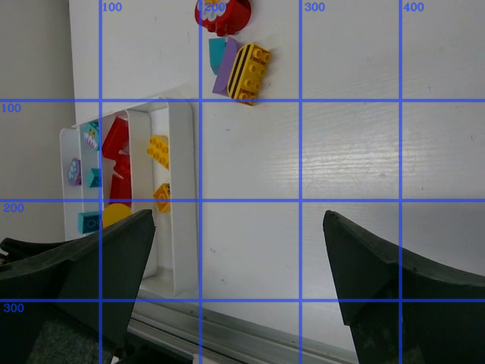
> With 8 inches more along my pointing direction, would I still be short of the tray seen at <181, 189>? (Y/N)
N
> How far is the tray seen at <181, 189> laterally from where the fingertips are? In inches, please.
3.3 left
